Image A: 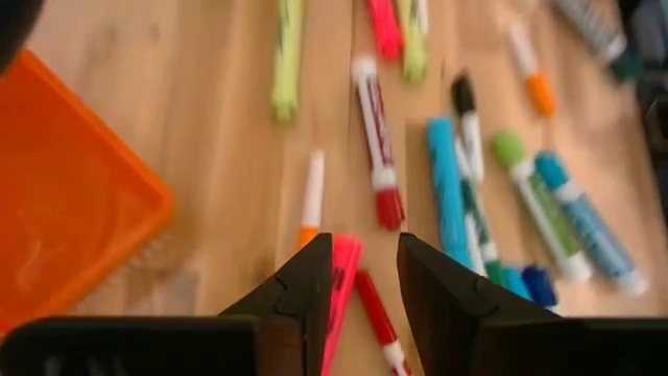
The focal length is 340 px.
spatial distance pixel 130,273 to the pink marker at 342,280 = 0.120 m.
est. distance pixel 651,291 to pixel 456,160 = 0.193 m.
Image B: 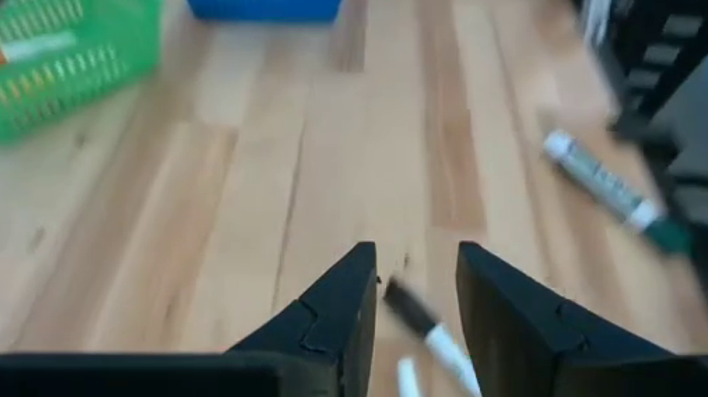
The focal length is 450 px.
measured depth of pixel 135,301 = 0.252 m.
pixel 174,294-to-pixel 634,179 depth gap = 0.087 m.
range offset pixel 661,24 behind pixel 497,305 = 0.459 m.
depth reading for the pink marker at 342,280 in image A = 0.200 m.
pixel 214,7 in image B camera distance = 0.395 m.
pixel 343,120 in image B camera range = 0.349 m.
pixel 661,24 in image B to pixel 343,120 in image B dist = 0.464 m.
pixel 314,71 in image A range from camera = 0.245 m.
